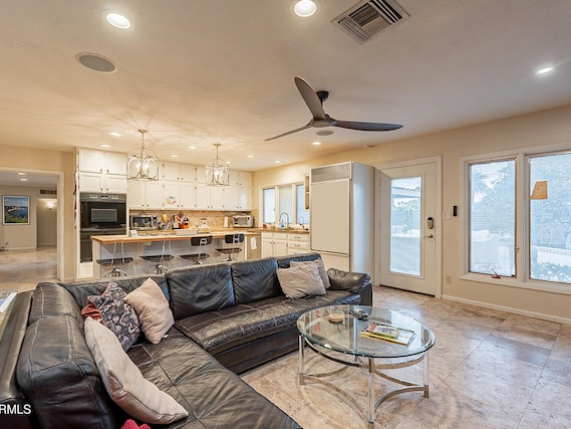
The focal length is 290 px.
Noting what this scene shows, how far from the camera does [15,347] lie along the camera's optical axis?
3.77 ft

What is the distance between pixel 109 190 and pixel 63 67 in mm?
3525

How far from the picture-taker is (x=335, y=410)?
6.26 ft

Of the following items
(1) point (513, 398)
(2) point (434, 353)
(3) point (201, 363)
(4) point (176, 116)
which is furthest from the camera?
(4) point (176, 116)

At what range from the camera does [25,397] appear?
2.96ft

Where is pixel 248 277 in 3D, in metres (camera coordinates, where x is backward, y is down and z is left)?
(-3.00, 0.66, 0.39)

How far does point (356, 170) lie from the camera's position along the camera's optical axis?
504 centimetres

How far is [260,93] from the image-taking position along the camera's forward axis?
3077mm

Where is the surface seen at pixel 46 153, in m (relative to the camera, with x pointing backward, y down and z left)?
(-5.44, -1.17, 4.57)

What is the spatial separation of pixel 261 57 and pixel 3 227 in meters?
12.4

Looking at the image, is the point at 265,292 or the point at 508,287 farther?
the point at 508,287

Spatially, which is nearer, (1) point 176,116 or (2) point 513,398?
(2) point 513,398

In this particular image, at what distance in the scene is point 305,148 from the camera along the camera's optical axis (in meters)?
5.50

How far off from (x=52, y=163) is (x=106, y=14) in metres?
4.96

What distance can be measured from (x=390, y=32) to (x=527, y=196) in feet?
10.4

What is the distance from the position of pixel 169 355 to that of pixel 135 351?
0.82 ft

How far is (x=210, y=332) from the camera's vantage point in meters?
2.13

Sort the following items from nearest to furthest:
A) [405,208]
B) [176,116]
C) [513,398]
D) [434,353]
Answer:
[513,398], [434,353], [176,116], [405,208]

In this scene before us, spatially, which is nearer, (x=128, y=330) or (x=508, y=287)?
(x=128, y=330)

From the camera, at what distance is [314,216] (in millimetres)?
5574

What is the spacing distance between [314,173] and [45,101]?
409cm

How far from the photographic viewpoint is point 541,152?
3.69m

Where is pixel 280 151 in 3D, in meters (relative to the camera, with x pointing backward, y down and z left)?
(-5.71, -1.25, 0.10)
